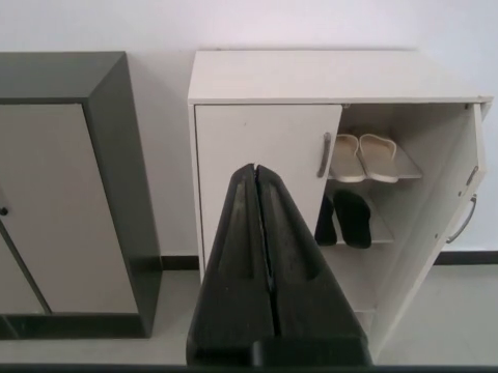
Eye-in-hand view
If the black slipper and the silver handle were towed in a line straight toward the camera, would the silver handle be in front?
Yes.

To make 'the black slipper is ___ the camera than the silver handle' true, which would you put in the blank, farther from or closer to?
Farther from.

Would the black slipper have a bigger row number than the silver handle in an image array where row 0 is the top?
Yes.

